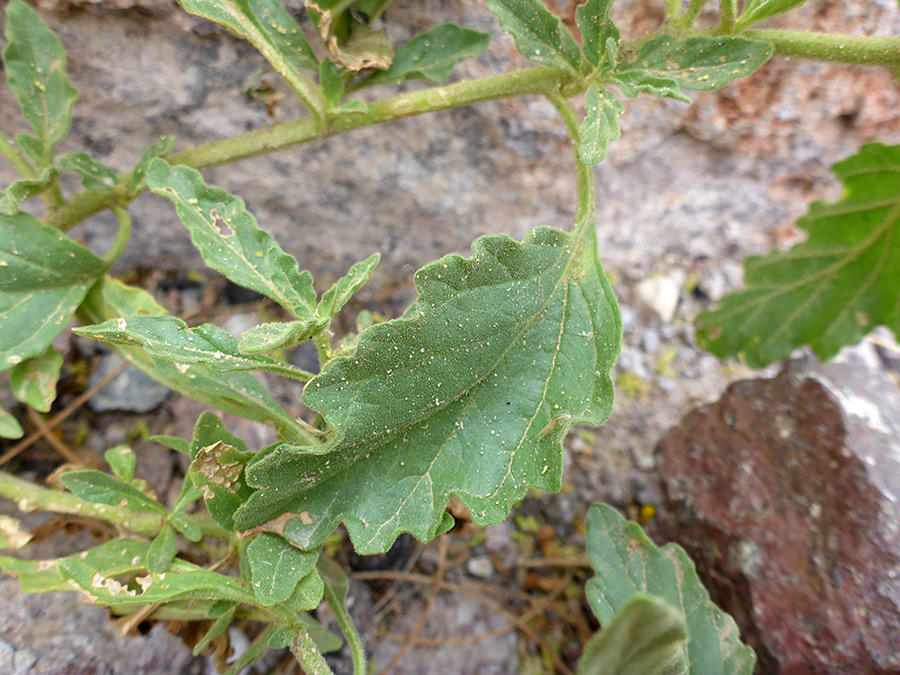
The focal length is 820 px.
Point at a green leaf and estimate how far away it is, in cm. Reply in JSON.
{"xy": [451, 397], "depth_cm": 11.5}
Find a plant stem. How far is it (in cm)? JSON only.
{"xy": [335, 126], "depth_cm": 14.1}
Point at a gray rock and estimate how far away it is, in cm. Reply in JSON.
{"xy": [125, 389], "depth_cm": 16.4}
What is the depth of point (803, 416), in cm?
16.1
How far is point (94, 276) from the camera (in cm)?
13.6
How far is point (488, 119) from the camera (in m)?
0.172
